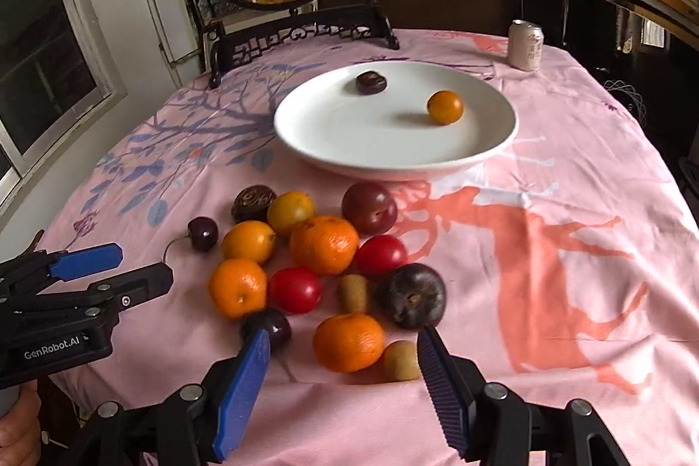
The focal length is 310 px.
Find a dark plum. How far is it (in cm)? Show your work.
Location: (415, 295)
Endpoints: (374, 307), (445, 288)
Apparent size = sqrt((445 - 374)**2 + (307 - 288)**2) = 73 px
Physical size ~ 4.3 cm
Depth = focal length * physical size / apparent size = 310 * 4.3 / 73 = 18.3 cm
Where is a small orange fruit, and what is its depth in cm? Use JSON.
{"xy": [445, 107], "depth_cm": 28.4}
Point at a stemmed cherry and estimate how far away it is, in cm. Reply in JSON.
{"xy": [202, 233], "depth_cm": 22.9}
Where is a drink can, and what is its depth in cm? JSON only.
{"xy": [525, 46], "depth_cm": 37.4}
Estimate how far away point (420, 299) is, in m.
0.168
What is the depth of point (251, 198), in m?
0.243
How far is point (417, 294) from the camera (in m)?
0.169
